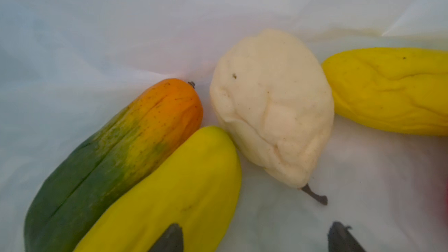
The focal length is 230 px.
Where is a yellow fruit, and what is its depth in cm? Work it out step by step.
Pixel: (414, 91)
Edge pixels: (431, 135), (435, 50)
Size in pixels = √((435 - 431)² + (135 - 50)²) = 85 px
Real size ≈ 4.7 cm
Depth = focal length · real size / size in pixels = 230 · 4.7 / 85 = 12.7 cm
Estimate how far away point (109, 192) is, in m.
0.123
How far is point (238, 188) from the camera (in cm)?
13.1
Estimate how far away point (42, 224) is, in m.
0.124
